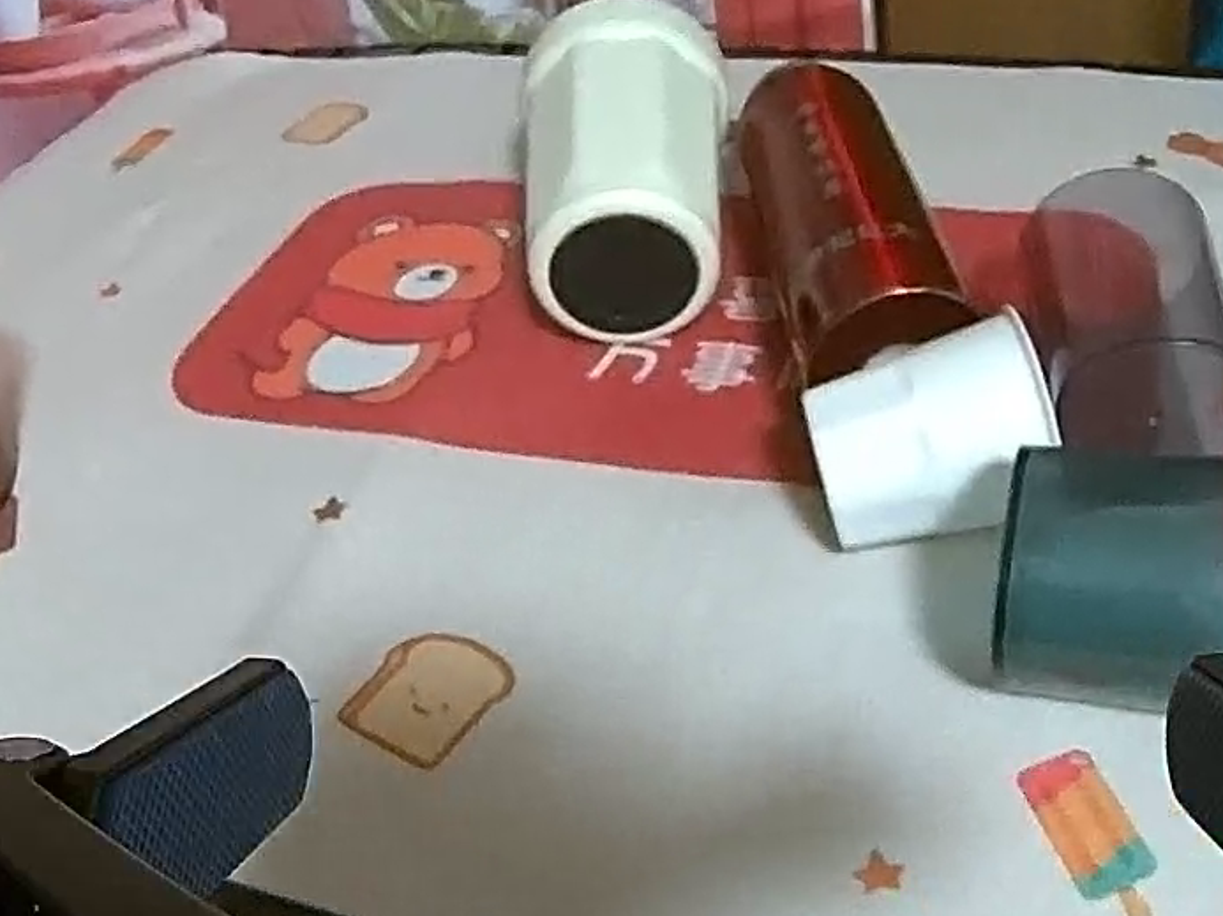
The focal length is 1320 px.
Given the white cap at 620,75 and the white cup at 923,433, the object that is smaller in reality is the white cup.
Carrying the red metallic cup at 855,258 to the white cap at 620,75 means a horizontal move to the left in the frame.
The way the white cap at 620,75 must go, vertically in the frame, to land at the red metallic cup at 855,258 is down.
